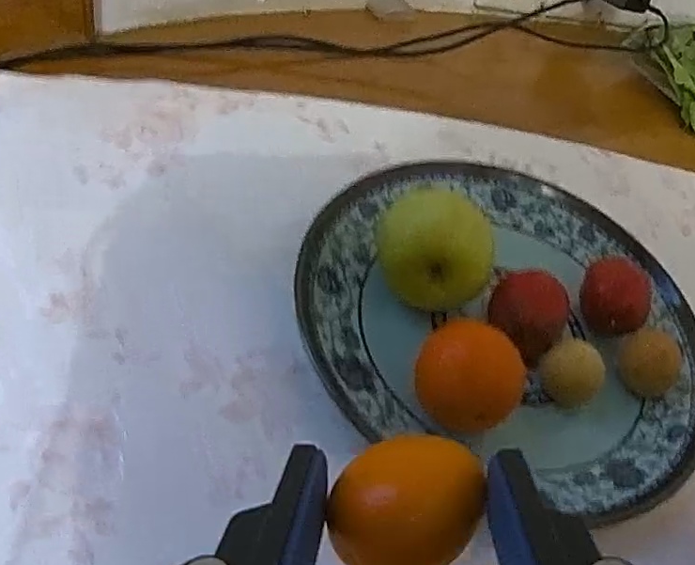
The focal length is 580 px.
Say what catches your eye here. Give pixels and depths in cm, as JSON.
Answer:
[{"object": "blue-patterned plate", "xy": [689, 426], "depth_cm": 18.9}, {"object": "orange", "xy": [405, 507], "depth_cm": 10.7}, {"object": "green apple", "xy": [432, 244], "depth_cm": 19.4}]

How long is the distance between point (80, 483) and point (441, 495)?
0.366 feet

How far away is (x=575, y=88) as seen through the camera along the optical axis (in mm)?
420

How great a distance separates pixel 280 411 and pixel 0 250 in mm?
136

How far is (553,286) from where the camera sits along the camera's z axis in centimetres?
20.3

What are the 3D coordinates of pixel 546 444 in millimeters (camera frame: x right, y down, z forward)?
(69, 56, 187)

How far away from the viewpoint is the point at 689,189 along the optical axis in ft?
1.12

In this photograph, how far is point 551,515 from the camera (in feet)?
0.29

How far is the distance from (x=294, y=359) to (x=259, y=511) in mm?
104

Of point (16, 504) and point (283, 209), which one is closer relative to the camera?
point (16, 504)

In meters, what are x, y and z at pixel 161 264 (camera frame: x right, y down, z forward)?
(-0.073, -0.007, 0.217)

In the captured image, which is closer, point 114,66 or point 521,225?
point 521,225

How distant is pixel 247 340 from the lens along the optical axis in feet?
0.66

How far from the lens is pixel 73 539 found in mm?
143

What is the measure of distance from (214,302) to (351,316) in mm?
51

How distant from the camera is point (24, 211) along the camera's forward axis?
223mm

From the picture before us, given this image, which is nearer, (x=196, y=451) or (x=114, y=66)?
(x=196, y=451)

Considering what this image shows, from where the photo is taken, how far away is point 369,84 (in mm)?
359
